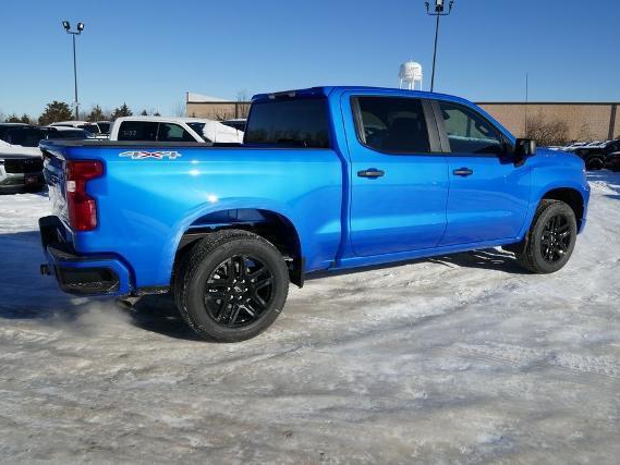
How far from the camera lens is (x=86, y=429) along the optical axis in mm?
2618

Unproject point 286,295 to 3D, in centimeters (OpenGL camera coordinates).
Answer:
(-18, -46, -390)

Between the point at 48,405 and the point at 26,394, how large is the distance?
0.21 metres

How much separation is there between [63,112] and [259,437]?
56753 millimetres

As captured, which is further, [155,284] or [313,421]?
[155,284]

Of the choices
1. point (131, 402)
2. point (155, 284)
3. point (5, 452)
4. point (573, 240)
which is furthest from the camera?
point (573, 240)

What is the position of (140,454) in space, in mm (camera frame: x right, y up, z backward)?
(-772, -1009, -2423)

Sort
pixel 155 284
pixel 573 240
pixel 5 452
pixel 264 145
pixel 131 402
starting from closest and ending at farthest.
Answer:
pixel 5 452 → pixel 131 402 → pixel 155 284 → pixel 264 145 → pixel 573 240

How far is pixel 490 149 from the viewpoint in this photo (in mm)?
5147

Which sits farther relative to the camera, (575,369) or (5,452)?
(575,369)

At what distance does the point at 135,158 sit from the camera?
3.25 m

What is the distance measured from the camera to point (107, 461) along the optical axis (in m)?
2.36

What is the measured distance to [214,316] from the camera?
3665mm

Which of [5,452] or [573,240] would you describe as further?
[573,240]

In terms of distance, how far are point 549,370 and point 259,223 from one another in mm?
2277

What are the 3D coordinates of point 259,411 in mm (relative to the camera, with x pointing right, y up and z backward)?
(-266, -948, -2832)

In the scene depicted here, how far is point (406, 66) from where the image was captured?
40867mm

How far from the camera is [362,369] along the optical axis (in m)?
3.35

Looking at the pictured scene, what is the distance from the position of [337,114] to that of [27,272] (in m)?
3.59

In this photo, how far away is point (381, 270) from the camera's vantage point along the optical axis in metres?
5.75

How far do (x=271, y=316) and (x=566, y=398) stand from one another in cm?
194

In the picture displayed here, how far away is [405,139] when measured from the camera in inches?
180

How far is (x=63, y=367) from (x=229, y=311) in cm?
109
